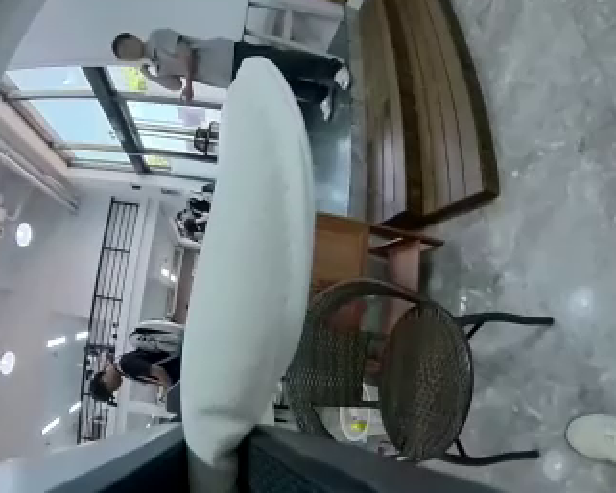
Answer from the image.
[request] How much farther off is point (367,210) than point (482,202)? No need to be exact. Reply in plain English.
[reply] It's 54 cm farther away.
[request] In terms of distance to the camera, which is greater: point (87,233) or point (440,325)? Reply in plain English.
[reply] Probably point (87,233).
[request] Which object has the greater depth, point (135,392) or point (94,110)? Reply in plain English.
[reply] Point (135,392) lies farther out.
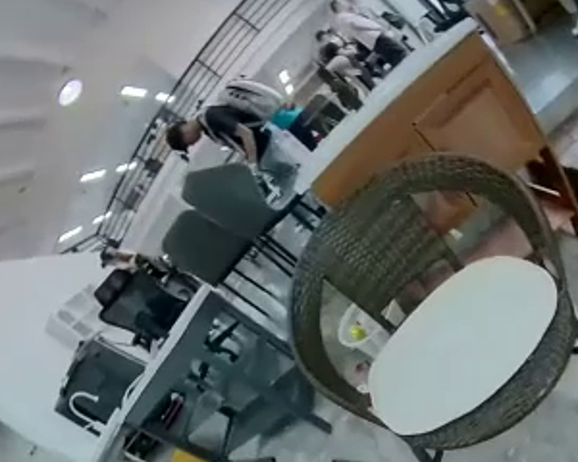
[request] How much farther off is point (320,108) than point (185,449)? No need to be exact. Reply in plain English.
[reply] It's 220 cm farther away.
[request] In terms of distance to the camera, which is greater: point (259,345) or point (517,280)? Reply in plain English.
[reply] Probably point (259,345).
[request] Which object has the greater depth, point (347,393) or point (116,382)? Reply in plain English.
[reply] Point (116,382) lies farther out.
